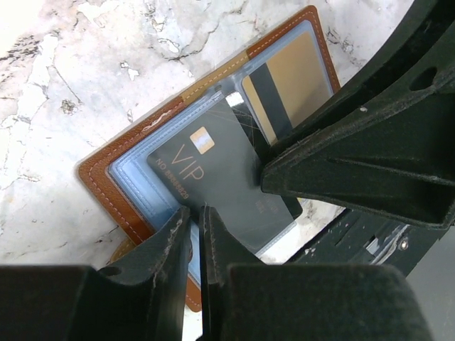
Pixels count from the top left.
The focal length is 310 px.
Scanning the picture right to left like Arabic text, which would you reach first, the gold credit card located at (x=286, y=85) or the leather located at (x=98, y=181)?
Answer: The gold credit card.
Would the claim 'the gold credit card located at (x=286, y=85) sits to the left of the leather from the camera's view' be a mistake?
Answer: Yes.
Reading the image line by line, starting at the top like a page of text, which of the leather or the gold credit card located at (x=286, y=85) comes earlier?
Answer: The gold credit card.
